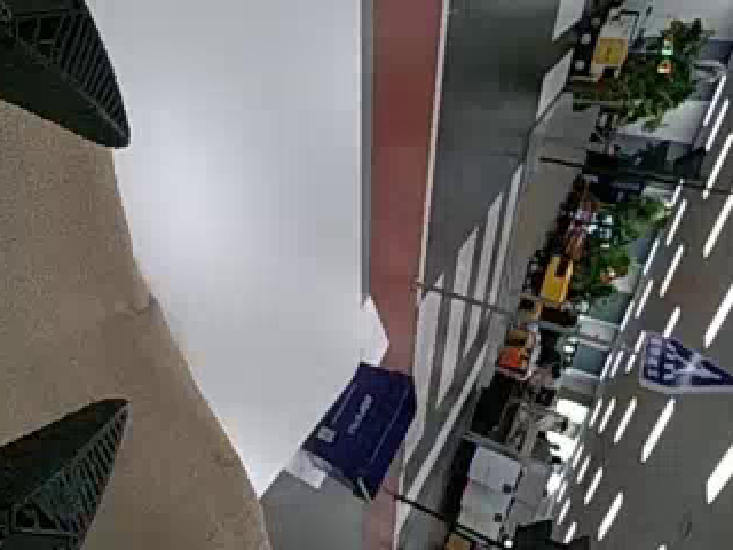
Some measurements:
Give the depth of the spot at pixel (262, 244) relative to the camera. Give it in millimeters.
510

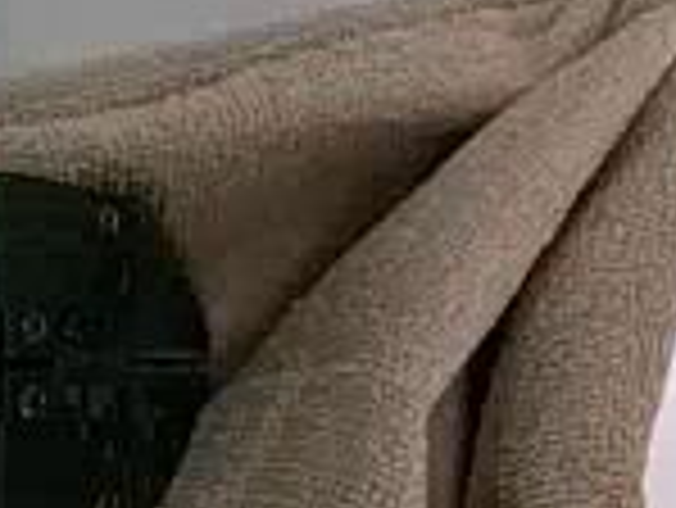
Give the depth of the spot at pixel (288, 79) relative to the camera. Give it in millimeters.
238

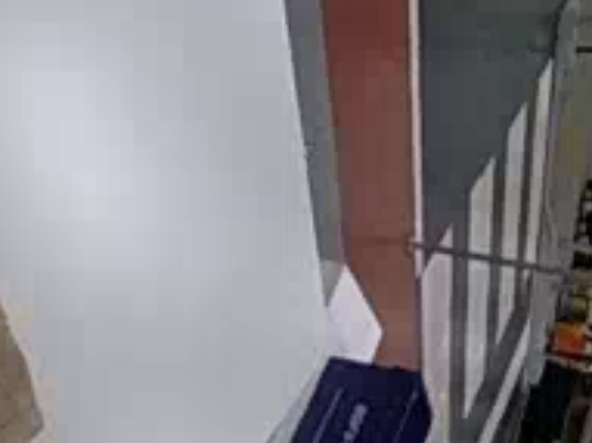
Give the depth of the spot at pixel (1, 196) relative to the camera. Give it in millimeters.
370

